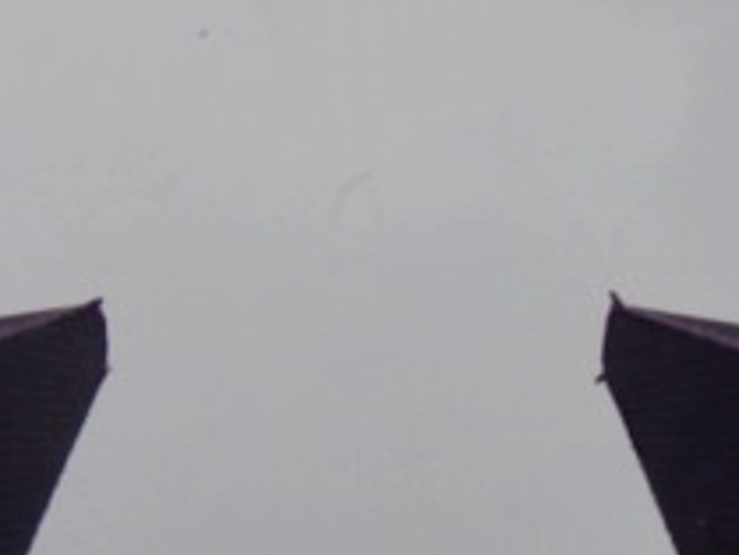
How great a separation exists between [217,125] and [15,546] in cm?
22.1

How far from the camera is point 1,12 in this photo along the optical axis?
1.024 feet

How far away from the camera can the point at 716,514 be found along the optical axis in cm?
8.3

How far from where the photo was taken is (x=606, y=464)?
236 mm

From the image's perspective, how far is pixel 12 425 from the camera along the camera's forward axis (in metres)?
0.083

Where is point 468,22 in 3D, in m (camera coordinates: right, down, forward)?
(0.040, -0.101, 0.306)

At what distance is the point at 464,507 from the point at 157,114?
17.7cm

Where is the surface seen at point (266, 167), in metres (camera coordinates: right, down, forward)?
(-0.036, -0.038, 0.280)

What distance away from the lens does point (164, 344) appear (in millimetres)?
253

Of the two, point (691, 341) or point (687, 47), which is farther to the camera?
point (687, 47)

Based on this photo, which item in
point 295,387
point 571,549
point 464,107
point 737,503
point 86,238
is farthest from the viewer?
point 464,107

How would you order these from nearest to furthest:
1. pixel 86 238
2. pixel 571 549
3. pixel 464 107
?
pixel 571 549
pixel 86 238
pixel 464 107

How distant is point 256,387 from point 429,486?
0.061m

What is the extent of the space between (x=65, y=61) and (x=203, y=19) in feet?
0.197

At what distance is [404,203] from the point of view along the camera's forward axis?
0.274 meters

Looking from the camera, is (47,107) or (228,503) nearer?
(228,503)

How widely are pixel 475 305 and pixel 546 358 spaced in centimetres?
2.9

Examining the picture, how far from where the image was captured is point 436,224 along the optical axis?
0.889ft

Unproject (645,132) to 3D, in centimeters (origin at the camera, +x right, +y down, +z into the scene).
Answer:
(10.4, -5.2, 28.5)

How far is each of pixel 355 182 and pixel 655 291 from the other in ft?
0.362

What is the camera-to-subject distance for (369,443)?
0.790 ft

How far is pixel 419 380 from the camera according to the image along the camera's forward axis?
9.78 inches

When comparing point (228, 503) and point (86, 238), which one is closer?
point (228, 503)
